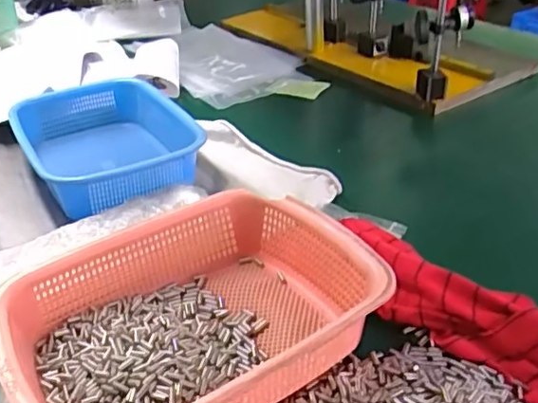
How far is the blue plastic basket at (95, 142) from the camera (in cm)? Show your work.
Endpoints: (32, 168), (193, 118)
Actual size: about 22.6 cm
Apparent size = sqrt((193 - 32)^2 + (168 - 118)^2) = 169 px
Focal length: about 580 px
Distance from the camera = focal length * actual size / apparent size = 580 * 22.6 / 169 = 77.6 cm
